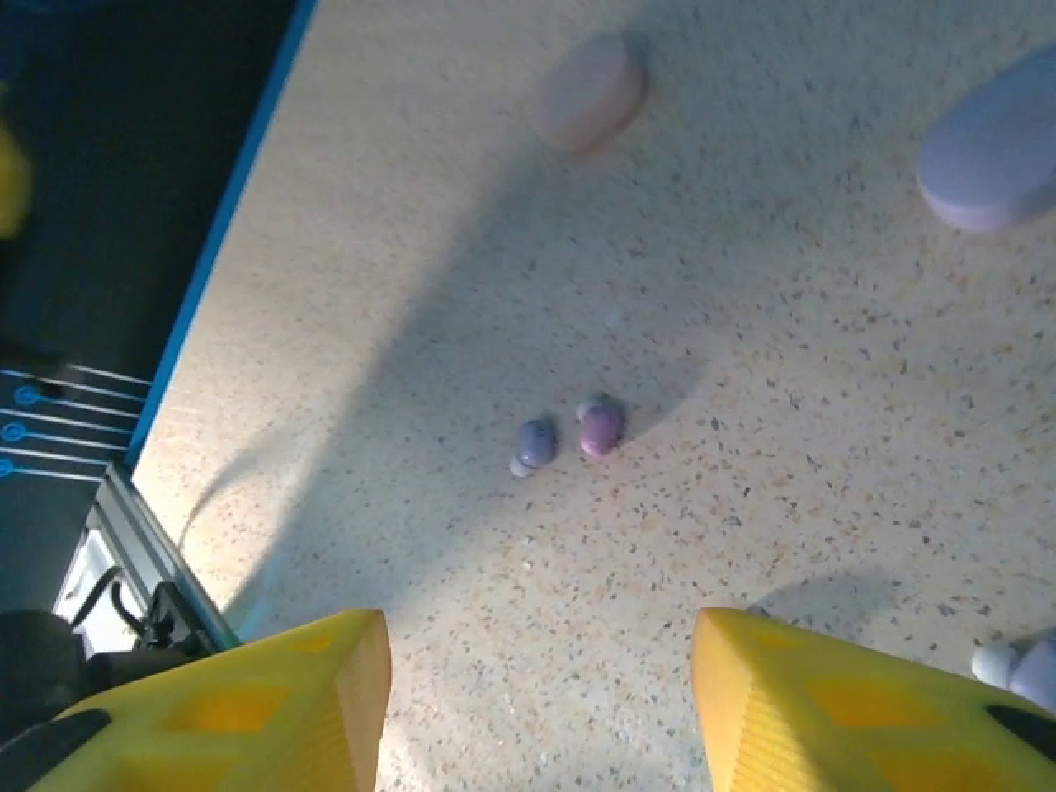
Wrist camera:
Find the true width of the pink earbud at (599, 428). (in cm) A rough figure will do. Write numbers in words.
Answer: two centimetres
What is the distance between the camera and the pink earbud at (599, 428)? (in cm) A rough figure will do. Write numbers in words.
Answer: twenty-eight centimetres
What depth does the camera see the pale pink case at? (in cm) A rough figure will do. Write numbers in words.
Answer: thirty-one centimetres
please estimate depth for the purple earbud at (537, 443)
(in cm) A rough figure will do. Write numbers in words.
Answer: thirty centimetres
